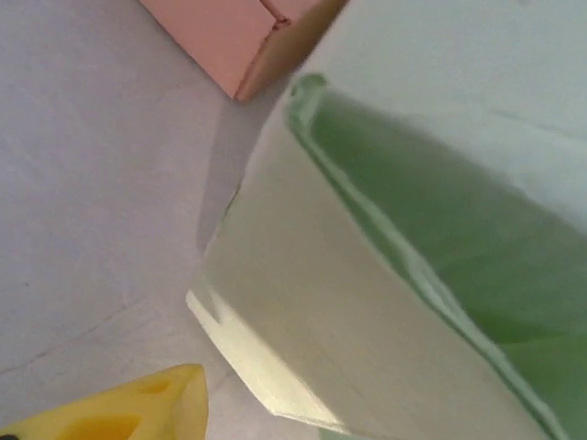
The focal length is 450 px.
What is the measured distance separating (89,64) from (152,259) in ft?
0.204

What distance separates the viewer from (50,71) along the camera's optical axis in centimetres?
12.9

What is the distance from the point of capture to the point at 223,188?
142mm

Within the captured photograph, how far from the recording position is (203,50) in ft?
0.449

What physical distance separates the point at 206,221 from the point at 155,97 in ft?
0.139

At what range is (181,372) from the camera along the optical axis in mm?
85

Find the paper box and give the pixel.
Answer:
(482, 230)

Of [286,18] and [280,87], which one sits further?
[280,87]

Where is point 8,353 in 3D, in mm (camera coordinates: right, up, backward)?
(-71, -34, -111)

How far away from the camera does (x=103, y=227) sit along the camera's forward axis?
12.6 centimetres

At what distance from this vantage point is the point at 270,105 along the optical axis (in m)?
0.155

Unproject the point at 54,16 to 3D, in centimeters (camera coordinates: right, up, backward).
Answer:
(-7.2, 6.1, -13.3)

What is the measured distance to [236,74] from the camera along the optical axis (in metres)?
0.135

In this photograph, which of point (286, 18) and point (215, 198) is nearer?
point (286, 18)

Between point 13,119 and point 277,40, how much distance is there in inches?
3.00

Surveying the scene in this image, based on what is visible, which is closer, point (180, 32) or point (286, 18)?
point (286, 18)

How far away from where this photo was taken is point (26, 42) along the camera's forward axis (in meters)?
0.128
